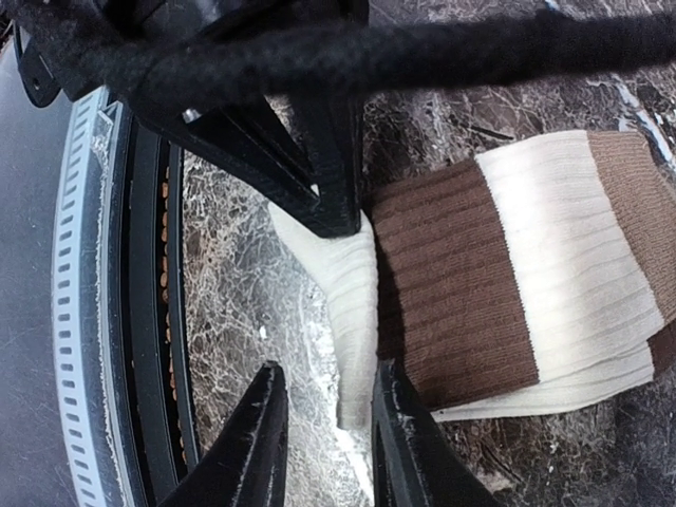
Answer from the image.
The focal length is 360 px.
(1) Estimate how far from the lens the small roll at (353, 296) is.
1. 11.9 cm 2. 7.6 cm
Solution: 1
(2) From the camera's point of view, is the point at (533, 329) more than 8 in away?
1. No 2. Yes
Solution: 1
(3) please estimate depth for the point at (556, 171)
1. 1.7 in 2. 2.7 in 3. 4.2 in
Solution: 3
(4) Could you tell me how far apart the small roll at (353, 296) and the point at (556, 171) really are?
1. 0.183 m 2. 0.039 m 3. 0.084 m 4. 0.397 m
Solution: 3
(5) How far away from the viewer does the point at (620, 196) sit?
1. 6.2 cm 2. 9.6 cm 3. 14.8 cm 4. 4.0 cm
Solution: 2
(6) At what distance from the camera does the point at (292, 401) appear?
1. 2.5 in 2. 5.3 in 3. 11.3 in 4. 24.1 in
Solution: 2
